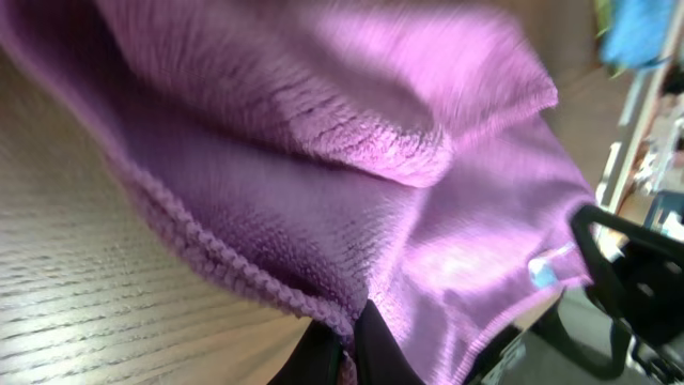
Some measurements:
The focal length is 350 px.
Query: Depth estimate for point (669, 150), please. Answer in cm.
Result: ~110.9 cm
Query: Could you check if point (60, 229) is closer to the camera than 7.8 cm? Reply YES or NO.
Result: NO
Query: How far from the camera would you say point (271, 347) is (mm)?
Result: ~220 mm
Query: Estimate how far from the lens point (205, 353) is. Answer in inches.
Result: ~7.4 in
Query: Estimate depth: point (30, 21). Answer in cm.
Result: ~10.3 cm
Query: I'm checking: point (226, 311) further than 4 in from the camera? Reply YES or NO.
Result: YES
